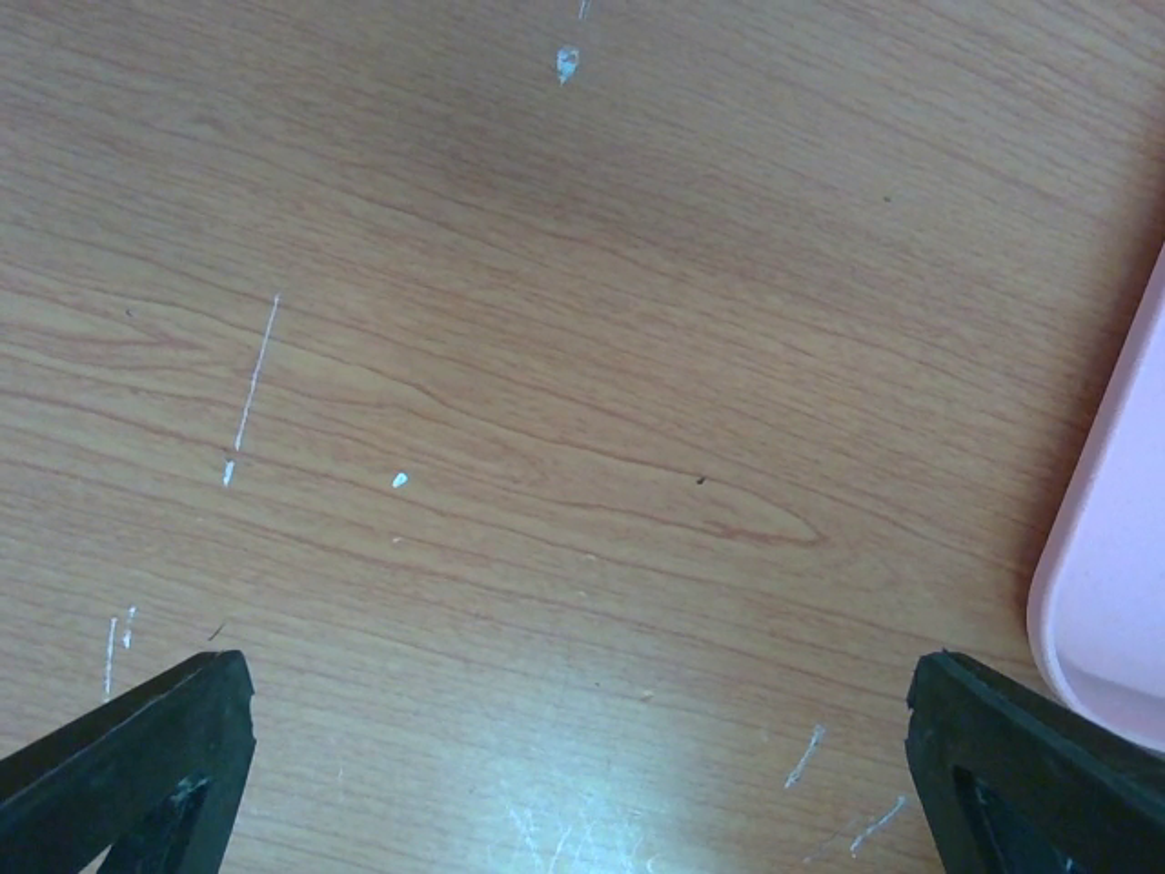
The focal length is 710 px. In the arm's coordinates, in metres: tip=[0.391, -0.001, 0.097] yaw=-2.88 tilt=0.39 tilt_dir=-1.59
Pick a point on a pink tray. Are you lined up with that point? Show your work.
Pink tray: at (1098, 590)
Going straight down, the gripper lands at: (543, 559)
Offset right in the picture: about 0.151 m
Offset up in the picture: about -0.013 m
Picture right, in the arm's axes = (cos(yaw), sin(yaw)) = (cos(-2.88), sin(-2.88)) = (-0.966, -0.259)
Picture up, in the arm's axes = (-sin(yaw), cos(yaw)) = (0.259, -0.966)
Move = offset right * picture right + offset up * picture up = 0.151 * (-0.966, -0.259) + (-0.013) * (0.259, -0.966) = (-0.149, -0.027) m
New position = tip + move = (0.391, -0.001) + (-0.149, -0.027) = (0.242, -0.028) m
Length of the move = sqrt((-0.149)^2 + (-0.027)^2) = 0.151 m
Lined up (within 0.02 m)? 0.151 >= 0.02, so no
